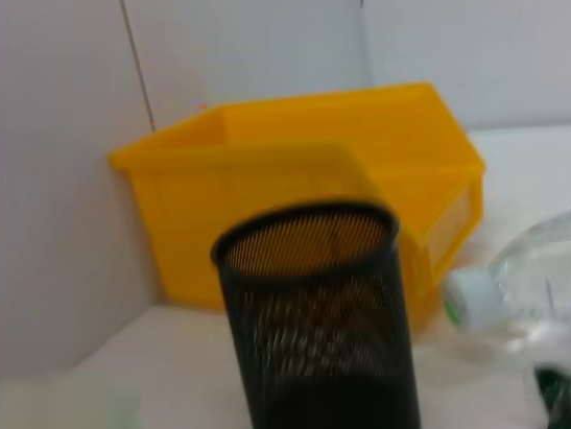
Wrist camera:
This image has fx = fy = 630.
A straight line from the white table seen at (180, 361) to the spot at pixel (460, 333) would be 16.9 cm long.
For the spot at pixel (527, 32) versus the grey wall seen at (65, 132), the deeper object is the spot at pixel (527, 32).
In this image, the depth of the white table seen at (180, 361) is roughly 39.2 cm.
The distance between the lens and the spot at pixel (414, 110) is 43.4 cm.
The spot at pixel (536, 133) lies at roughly 69.5 cm from the camera.
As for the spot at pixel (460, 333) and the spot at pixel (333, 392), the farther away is the spot at pixel (460, 333).
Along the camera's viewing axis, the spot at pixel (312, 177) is 35.5 cm out.
